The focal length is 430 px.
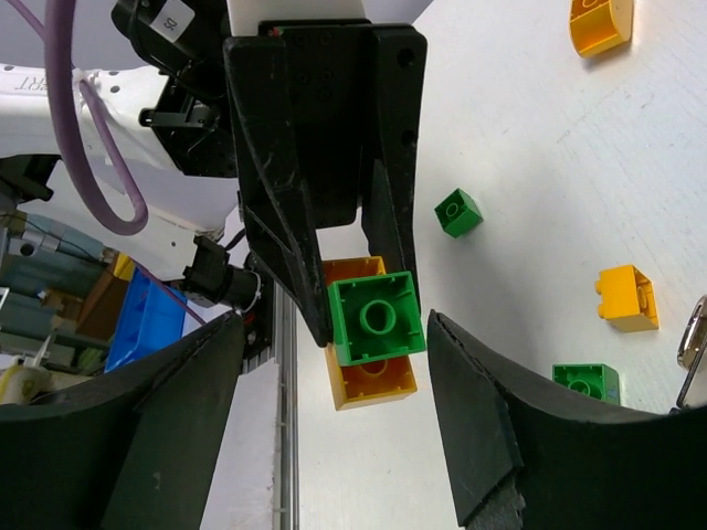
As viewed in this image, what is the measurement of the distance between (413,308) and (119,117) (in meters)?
0.259

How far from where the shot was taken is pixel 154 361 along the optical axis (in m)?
0.096

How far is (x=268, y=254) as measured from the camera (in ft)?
0.697

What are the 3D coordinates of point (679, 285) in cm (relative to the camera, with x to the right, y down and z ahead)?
(19.6, 0.8, 25.8)

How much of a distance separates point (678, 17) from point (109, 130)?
425mm

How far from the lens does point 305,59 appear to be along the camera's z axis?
0.579 feet

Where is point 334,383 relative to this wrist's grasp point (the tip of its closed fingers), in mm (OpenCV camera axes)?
(-2, 31, 34)

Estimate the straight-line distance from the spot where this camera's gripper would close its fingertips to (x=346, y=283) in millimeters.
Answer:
19

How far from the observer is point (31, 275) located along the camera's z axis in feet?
13.895

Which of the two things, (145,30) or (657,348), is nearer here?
(145,30)

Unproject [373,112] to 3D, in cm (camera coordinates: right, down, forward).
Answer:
(0.9, -6.8, 18.5)

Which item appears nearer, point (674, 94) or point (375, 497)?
point (674, 94)

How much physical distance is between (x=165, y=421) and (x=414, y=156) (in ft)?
0.477

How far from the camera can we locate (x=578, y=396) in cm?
7.6

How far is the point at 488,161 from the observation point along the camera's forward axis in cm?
41.7

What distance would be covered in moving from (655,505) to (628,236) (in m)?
0.296

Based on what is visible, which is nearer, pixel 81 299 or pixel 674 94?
pixel 674 94

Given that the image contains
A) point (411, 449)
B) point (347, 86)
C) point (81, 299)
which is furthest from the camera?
point (81, 299)

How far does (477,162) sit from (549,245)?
13.0 cm

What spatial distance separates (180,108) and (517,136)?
0.953 ft

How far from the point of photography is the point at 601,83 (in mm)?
350

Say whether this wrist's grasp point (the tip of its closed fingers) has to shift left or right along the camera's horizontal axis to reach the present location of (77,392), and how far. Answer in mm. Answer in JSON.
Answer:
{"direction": "left", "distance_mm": 44}

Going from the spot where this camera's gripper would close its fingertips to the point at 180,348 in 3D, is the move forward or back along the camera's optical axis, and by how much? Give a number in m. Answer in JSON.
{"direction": "back", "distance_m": 0.046}

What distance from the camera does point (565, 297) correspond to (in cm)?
31.0

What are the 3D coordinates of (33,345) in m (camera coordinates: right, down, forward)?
(-2.940, 0.675, 3.925)

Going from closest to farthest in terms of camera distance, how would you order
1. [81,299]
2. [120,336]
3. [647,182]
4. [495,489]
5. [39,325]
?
1. [495,489]
2. [647,182]
3. [120,336]
4. [39,325]
5. [81,299]

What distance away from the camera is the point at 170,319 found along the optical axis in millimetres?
954
